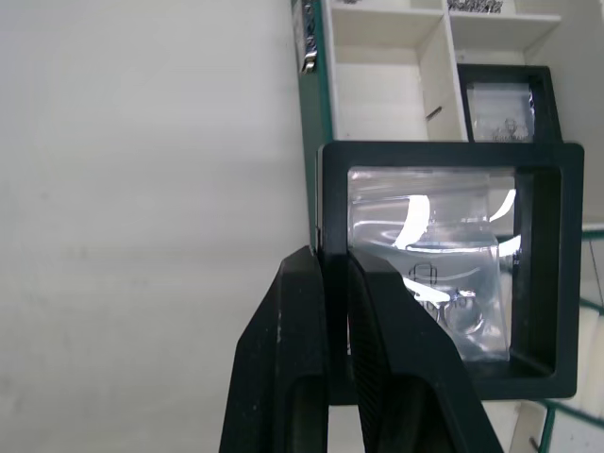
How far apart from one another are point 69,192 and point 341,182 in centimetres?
16.0

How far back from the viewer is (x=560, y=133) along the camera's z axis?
215 mm

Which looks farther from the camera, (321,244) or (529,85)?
(529,85)

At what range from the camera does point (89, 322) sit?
0.589ft

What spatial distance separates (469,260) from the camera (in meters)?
0.11

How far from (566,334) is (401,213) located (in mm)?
55

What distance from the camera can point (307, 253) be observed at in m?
0.10

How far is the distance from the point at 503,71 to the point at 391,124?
2.93 inches

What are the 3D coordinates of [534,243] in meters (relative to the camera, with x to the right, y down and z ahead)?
(0.069, 0.005, 0.107)

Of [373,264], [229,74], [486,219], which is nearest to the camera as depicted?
[373,264]

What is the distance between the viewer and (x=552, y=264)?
0.334 feet

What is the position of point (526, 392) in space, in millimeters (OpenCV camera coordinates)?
(60, 45, 98)

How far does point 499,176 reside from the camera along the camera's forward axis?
109 mm

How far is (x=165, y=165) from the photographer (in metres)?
0.20

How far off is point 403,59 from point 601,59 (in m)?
0.10

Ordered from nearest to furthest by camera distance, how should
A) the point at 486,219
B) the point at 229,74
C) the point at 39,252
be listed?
the point at 486,219, the point at 39,252, the point at 229,74

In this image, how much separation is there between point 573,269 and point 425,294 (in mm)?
40

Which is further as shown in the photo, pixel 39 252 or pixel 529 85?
pixel 529 85

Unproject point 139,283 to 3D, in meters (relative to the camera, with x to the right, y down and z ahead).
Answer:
(-0.083, 0.030, 0.187)

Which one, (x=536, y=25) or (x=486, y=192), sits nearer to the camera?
(x=486, y=192)

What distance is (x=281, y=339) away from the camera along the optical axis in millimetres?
61

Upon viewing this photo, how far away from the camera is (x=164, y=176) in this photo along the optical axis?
198mm

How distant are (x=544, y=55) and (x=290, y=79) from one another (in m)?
0.16
